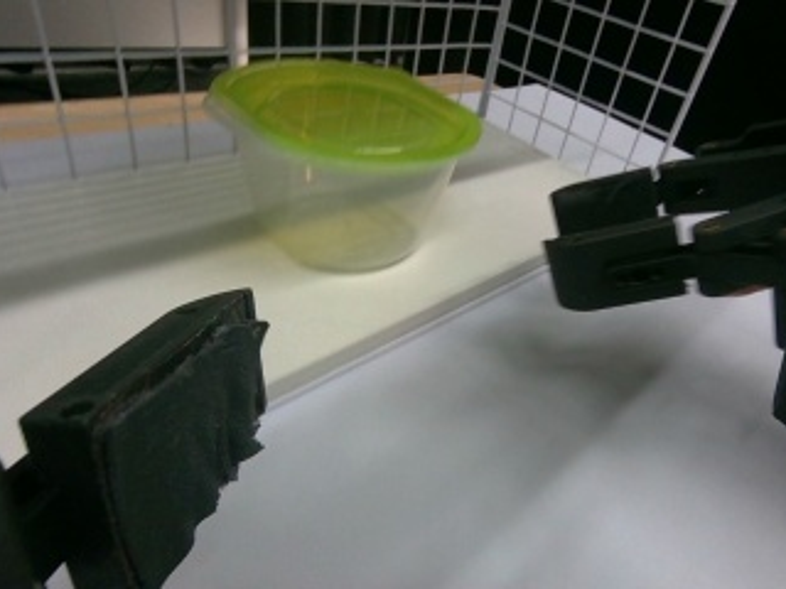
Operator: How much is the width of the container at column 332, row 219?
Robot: 9.5 centimetres
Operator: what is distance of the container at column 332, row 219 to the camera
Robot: 21.1 centimetres
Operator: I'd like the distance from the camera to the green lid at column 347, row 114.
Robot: 25.0 centimetres
